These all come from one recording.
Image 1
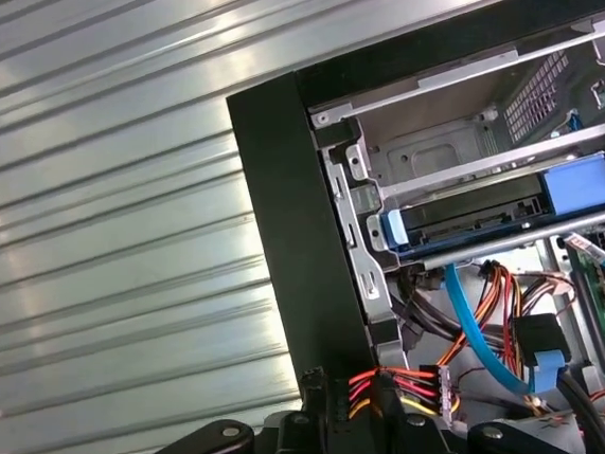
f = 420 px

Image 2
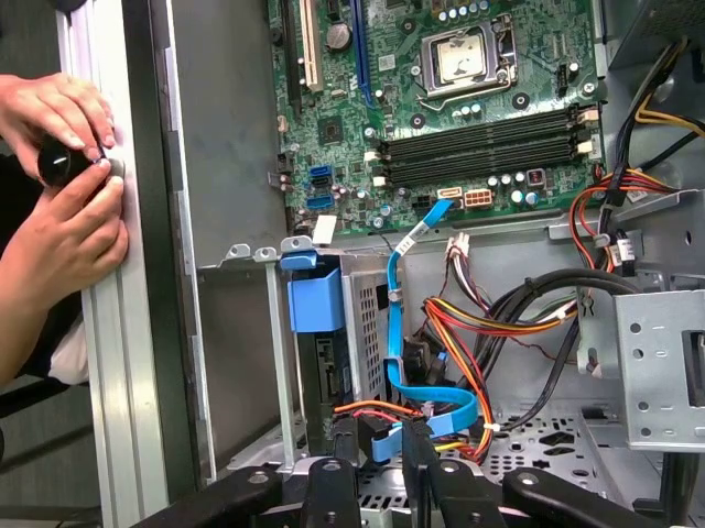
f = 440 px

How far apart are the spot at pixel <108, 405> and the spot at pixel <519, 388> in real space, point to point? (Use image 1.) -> ~14.2 in
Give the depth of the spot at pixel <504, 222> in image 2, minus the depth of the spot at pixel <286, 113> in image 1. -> 5.4 in
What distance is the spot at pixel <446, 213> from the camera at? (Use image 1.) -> ~7.7 in
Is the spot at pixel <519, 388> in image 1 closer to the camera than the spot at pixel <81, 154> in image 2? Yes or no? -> yes
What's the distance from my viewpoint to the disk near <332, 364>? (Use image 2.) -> ~8.7 in
